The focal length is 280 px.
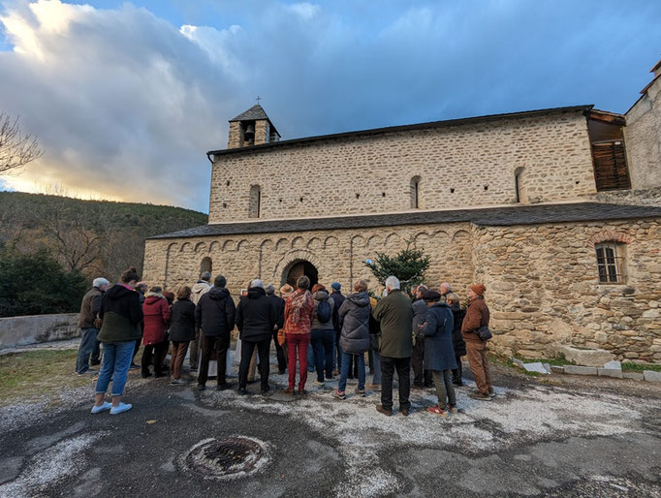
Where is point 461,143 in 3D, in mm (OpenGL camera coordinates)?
(5935, 4752, -12609)

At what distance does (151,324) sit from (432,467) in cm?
492

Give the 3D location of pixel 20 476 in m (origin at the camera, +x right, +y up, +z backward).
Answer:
(-2.68, -1.97, -2.42)

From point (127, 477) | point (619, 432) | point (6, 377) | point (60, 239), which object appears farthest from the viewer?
point (60, 239)

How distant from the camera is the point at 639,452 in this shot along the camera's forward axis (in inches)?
116

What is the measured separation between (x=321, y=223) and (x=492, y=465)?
10.5m

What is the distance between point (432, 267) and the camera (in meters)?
10.1

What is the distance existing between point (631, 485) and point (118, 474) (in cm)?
448

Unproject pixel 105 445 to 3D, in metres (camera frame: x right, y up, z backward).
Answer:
(-2.37, -2.06, -2.93)

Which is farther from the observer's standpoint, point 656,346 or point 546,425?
point 656,346

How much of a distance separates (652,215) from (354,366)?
8.18 meters

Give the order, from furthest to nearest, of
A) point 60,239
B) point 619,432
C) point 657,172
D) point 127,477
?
1. point 60,239
2. point 657,172
3. point 619,432
4. point 127,477

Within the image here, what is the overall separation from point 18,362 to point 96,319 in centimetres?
265

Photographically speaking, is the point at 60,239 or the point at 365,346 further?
the point at 60,239

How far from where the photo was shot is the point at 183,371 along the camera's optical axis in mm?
5590

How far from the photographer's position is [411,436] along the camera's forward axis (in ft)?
10.5

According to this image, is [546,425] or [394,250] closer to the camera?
[546,425]

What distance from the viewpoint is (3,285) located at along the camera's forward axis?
351 inches

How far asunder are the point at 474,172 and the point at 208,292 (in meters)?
12.0

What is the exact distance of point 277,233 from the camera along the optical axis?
1195 centimetres

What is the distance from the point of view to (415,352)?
498 cm

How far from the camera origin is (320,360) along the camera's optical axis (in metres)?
5.12

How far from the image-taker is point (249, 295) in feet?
14.6
